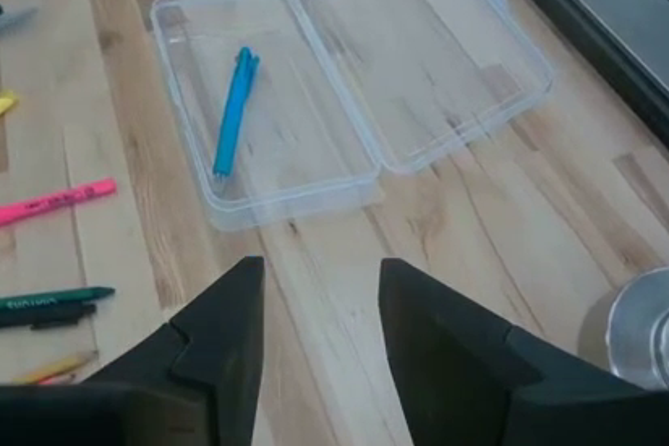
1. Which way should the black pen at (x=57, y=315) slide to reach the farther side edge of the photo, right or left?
Right.
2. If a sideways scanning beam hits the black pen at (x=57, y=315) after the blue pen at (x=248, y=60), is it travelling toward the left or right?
Left.
